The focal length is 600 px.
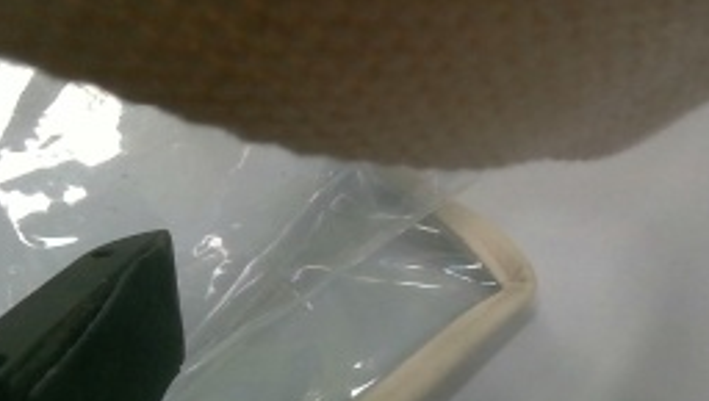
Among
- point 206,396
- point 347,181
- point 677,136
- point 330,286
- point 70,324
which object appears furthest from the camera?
point 677,136

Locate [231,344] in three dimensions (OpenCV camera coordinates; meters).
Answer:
(-0.031, 0.037, 0.155)

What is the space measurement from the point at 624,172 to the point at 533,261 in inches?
2.54

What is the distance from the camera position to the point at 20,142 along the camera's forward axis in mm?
199

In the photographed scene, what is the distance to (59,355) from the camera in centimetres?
6.2

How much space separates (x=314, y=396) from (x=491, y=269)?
0.060 meters

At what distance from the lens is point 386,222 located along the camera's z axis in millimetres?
179

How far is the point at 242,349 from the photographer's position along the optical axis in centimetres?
15.3

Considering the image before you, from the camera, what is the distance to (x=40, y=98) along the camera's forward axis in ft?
0.704

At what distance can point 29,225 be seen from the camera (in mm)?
177

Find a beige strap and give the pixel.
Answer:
(358, 20)

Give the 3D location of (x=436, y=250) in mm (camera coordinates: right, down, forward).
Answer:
(25, 15, 178)

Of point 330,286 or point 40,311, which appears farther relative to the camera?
point 330,286

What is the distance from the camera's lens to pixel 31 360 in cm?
5.9

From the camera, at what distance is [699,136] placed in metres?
0.242

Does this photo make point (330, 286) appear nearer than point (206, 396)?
No

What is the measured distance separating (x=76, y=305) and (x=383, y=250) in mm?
116

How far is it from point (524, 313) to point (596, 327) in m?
0.022
